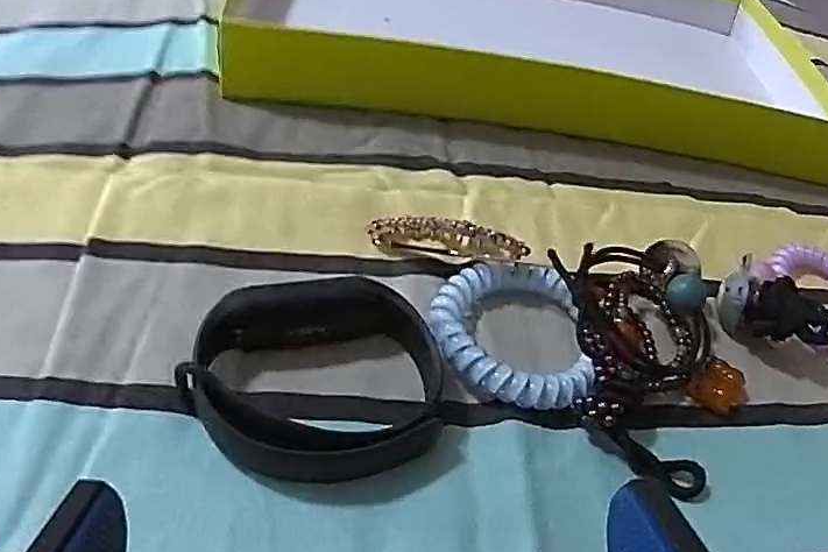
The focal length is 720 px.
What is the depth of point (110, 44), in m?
0.30
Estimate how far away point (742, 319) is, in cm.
20.4
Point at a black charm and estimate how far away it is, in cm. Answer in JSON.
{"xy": [775, 308], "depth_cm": 19.5}
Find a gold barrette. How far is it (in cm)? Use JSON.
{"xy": [447, 236], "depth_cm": 22.3}
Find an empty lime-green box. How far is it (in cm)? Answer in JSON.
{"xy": [526, 83], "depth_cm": 25.9}
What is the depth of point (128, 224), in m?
0.22
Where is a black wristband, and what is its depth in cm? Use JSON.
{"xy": [317, 386], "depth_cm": 18.6}
